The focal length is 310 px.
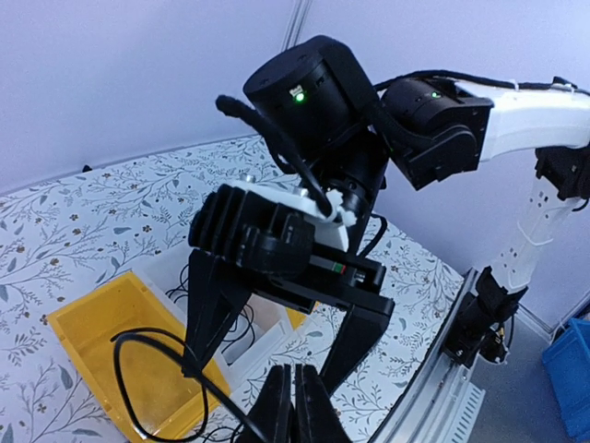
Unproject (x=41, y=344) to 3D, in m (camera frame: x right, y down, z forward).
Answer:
(-0.315, 0.160, 0.286)

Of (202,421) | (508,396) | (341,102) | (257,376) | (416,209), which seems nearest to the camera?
(341,102)

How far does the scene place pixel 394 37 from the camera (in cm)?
65.2

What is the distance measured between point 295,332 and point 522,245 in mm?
355

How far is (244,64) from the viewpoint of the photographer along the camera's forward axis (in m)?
0.770

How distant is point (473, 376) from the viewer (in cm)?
43.1

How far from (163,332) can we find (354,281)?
252 mm

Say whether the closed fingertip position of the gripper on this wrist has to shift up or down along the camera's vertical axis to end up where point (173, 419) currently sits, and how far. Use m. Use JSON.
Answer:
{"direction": "down", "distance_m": 0.146}

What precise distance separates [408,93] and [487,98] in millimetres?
65

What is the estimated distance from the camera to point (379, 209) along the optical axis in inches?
32.77

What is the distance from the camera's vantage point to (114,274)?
0.411 metres

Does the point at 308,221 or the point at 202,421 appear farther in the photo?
the point at 202,421

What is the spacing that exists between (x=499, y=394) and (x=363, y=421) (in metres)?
0.278

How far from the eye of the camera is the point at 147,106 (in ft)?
2.089

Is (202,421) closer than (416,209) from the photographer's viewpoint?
Yes

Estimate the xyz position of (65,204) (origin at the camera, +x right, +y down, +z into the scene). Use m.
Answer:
(-0.421, -0.024, 0.481)

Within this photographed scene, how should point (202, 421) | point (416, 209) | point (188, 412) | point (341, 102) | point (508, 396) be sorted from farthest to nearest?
point (416, 209), point (508, 396), point (202, 421), point (188, 412), point (341, 102)

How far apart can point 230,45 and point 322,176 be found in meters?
0.660

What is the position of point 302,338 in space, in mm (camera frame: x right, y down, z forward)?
(15, 172, 427)

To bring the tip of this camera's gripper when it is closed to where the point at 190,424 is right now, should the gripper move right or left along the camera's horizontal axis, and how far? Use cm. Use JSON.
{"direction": "left", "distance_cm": 10.4}

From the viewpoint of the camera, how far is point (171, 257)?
382 millimetres

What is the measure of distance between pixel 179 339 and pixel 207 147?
592mm

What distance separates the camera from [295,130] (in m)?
0.185

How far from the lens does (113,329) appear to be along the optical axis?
340 millimetres

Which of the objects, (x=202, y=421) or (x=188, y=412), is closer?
(x=188, y=412)

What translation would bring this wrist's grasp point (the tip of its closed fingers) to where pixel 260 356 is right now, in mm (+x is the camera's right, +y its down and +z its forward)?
(-38, 113, 255)

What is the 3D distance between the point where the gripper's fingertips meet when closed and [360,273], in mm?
81
